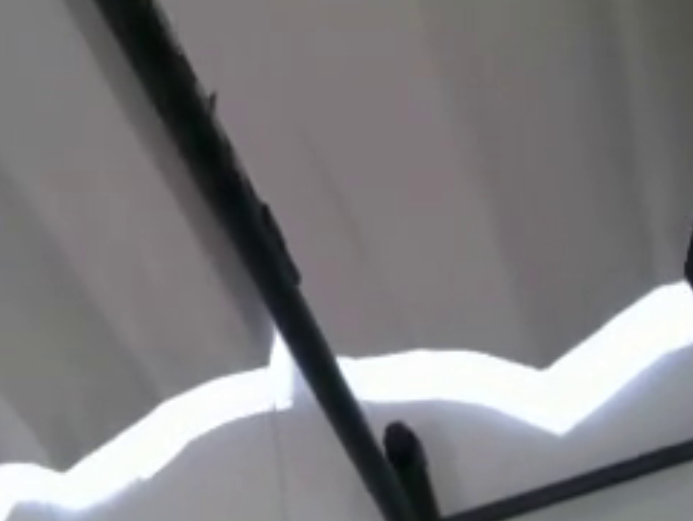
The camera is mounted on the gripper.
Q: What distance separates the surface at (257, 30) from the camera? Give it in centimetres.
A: 84.8 centimeters
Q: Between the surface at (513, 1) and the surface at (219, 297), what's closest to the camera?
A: The surface at (513, 1)
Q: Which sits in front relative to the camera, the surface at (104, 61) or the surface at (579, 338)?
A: The surface at (104, 61)
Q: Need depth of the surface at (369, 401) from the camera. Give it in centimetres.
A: 102.6 centimeters
